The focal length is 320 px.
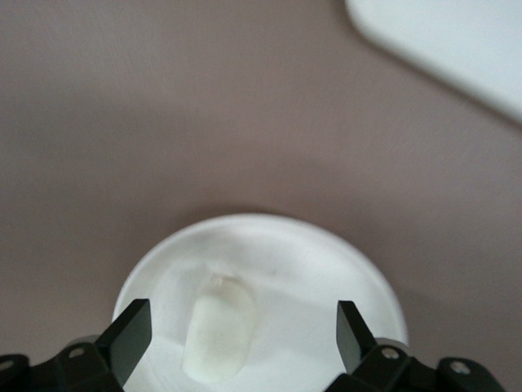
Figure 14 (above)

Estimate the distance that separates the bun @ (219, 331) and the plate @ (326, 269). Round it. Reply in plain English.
The distance from the bun @ (219, 331) to the plate @ (326, 269) is 8 cm.
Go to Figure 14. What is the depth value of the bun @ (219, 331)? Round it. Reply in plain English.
The distance from the camera to the bun @ (219, 331) comes out to 21 cm.
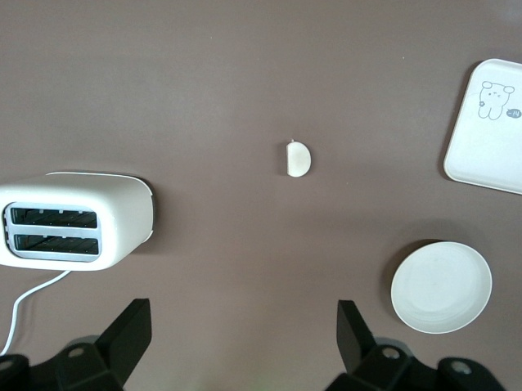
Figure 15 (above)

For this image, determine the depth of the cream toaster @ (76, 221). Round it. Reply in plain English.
Along the camera's viewing axis, the cream toaster @ (76, 221) is 50 cm out.
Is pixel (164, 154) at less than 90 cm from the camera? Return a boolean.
true
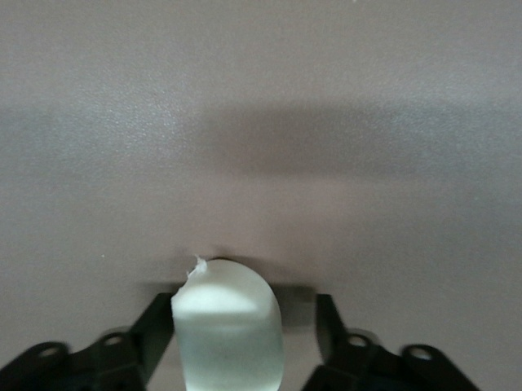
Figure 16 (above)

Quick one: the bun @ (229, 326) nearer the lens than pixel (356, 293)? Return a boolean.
true
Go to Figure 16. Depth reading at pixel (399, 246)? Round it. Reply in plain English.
The z-distance from the camera to pixel (399, 246) is 14 cm.
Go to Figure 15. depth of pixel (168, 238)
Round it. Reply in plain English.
Along the camera's viewing axis, pixel (168, 238) is 64 cm out.
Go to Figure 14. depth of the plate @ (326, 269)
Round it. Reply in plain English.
The range from the camera to the plate @ (326, 269) is 21 cm.
